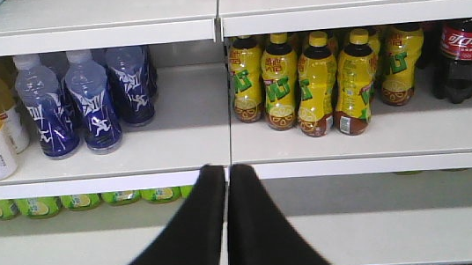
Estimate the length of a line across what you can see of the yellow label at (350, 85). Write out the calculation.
True span ~ 5.5 cm
Opposite edges: (338, 85), (370, 87)
Apparent span = sqrt((370 - 338)**2 + (87 - 85)**2) = 32 px
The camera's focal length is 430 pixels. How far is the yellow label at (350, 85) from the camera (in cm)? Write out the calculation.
Distance = focal length * true span / apparent span = 430 * 5.5 / 32 = 73.9 cm
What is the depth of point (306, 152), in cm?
80.0
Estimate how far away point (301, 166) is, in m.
0.783
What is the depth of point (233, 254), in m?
0.100
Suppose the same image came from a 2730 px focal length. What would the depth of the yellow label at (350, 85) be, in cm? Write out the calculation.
Distance = focal length * true span / apparent span = 2730 * 5.5 / 32 = 469.2 cm
